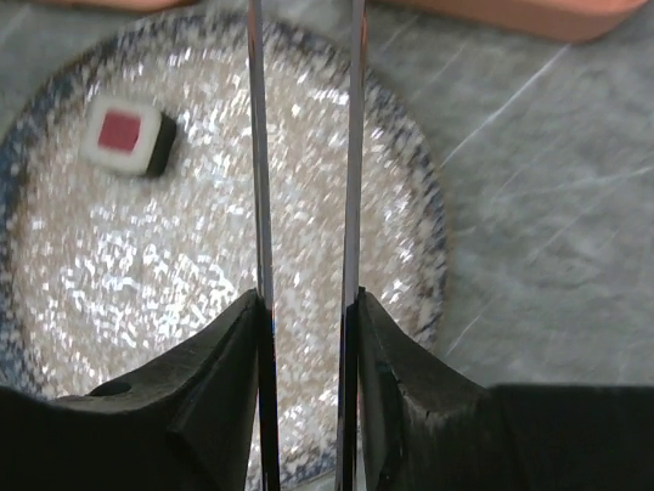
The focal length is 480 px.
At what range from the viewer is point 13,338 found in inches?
10.88

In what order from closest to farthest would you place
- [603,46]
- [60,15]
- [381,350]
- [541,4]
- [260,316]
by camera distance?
[381,350] < [260,316] < [541,4] < [603,46] < [60,15]

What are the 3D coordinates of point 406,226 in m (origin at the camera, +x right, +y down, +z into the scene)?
(0.044, -0.010, 0.266)

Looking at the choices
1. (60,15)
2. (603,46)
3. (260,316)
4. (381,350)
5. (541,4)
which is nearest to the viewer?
(381,350)

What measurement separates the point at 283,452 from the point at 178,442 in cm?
21.7

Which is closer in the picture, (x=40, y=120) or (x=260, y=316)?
(x=260, y=316)

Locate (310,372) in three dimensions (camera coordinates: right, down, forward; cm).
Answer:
(-0.9, 7.2, 27.2)

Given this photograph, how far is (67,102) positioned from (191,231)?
0.105m

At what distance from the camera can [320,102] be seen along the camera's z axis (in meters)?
0.272

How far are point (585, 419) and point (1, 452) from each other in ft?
0.143

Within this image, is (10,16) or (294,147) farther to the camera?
(10,16)

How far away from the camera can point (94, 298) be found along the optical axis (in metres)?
0.282

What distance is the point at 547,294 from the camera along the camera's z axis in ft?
0.892

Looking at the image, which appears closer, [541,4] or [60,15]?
[541,4]

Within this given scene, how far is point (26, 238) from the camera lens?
0.283 m

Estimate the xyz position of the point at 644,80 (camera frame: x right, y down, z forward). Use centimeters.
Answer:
(18.2, -9.4, 27.0)

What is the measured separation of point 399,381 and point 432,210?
0.616ft

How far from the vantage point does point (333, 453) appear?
10.16 inches

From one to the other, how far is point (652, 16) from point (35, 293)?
0.394 metres

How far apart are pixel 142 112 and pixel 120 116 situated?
12 mm

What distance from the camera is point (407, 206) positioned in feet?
0.869

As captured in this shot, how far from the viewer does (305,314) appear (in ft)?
0.895

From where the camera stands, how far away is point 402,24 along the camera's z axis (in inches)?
11.04
